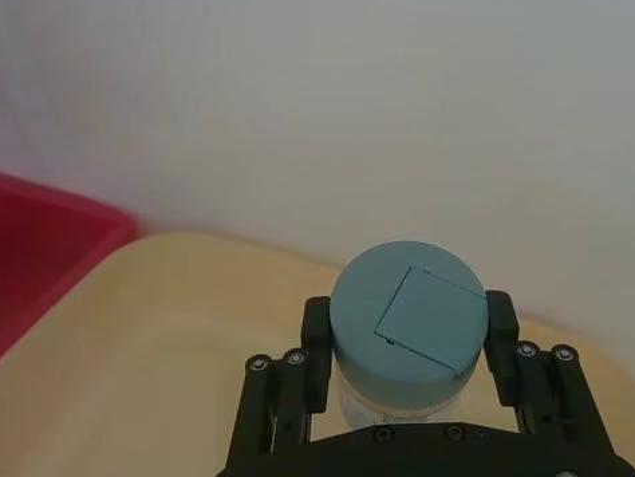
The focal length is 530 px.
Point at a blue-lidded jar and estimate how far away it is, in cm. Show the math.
Pixel: (405, 324)
Endpoints: (332, 330), (486, 330)
Size in pixels = 486 - 332 = 154 px
True size ≈ 4.6 cm
Distance from the camera = focal length × true size / size in pixels = 530 × 4.6 / 154 = 15.8 cm
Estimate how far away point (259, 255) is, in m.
0.360
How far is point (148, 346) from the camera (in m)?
0.363
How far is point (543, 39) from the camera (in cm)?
27.2
